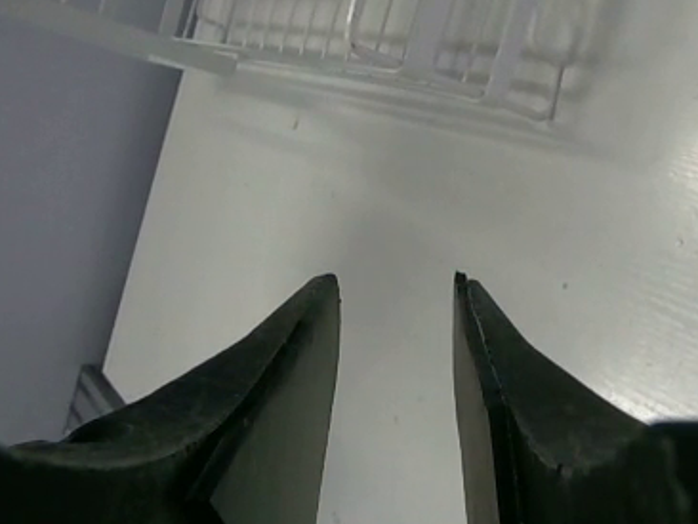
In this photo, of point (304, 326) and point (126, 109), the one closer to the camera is point (304, 326).
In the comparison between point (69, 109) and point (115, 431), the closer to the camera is point (115, 431).
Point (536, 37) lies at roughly 398 mm from the camera.
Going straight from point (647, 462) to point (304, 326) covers 85 mm.
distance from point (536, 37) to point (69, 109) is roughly 496 mm
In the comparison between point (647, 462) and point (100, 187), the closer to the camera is point (647, 462).
